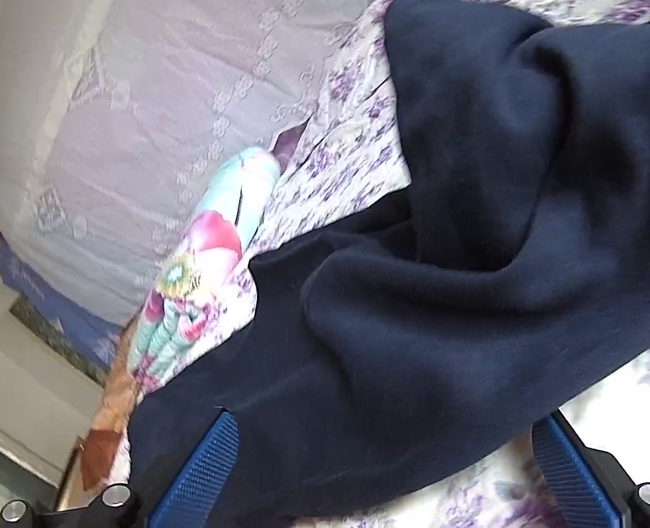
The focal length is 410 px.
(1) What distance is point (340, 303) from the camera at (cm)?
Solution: Roughly 19.8 cm from the viewpoint.
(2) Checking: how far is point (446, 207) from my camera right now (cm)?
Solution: Depth: 14.0 cm.
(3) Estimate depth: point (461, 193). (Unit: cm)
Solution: It's 13.3 cm away.
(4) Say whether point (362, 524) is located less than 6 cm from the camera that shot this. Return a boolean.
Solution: false
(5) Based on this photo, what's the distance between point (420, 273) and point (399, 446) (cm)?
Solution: Somewhere around 6.4 cm.
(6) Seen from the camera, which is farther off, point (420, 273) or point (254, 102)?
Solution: point (254, 102)
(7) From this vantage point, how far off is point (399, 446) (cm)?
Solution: Roughly 12.7 cm from the viewpoint.
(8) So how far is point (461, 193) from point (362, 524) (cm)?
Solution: Straight line: 13.2 cm.
